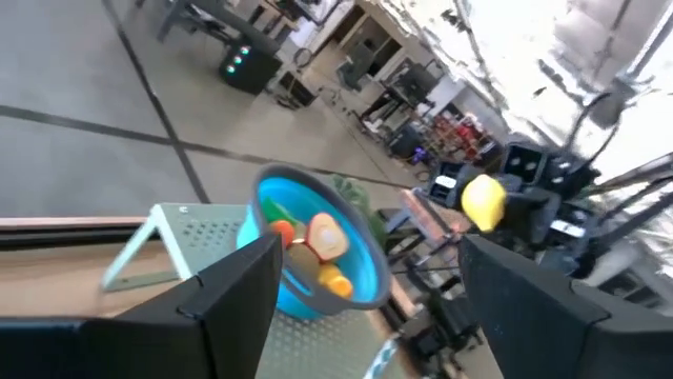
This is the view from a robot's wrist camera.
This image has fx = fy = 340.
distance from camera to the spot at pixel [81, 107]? The spot at pixel [81, 107] sits about 181 cm away.
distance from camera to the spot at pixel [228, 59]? The spot at pixel [228, 59] sits about 346 cm away.
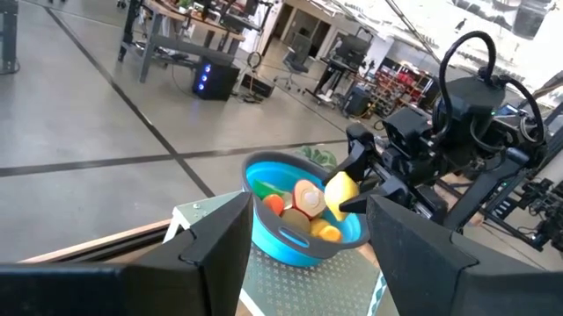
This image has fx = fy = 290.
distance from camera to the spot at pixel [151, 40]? The spot at pixel [151, 40] sits about 310 cm away.
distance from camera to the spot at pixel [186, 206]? The spot at pixel [186, 206] sits about 38 cm away.
